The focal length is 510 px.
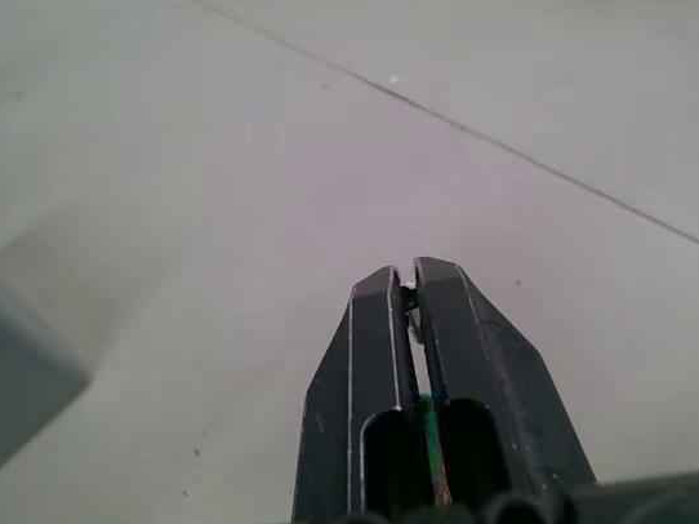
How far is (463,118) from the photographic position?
0.228 meters

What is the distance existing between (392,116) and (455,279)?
0.541 ft

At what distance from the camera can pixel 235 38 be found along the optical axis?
0.279 meters

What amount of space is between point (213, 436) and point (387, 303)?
3.50 inches

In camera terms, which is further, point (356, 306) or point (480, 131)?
point (480, 131)

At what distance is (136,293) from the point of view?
0.581 feet

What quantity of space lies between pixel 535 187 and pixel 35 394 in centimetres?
18.5

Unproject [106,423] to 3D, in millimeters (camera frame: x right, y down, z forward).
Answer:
(-71, 47, 150)

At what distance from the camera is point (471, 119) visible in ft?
0.744

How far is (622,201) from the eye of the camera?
191 mm

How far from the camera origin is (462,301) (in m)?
0.075

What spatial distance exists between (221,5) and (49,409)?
9.82 inches

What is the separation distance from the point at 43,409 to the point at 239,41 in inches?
8.19

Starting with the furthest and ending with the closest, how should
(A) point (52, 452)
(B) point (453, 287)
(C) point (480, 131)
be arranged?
1. (C) point (480, 131)
2. (A) point (52, 452)
3. (B) point (453, 287)

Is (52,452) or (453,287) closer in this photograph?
(453,287)

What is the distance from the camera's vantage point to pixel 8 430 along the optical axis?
144 millimetres

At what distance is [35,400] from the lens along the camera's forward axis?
0.485 ft

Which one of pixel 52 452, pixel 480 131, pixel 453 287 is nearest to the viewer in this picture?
pixel 453 287

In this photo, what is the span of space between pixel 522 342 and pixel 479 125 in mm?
173

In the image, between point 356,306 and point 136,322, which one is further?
point 136,322

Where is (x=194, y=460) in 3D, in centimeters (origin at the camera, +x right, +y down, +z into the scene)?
(-4.3, 5.4, 14.0)

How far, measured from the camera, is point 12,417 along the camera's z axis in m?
0.144

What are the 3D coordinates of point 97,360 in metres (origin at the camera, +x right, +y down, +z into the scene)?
(-0.080, 0.031, 0.162)
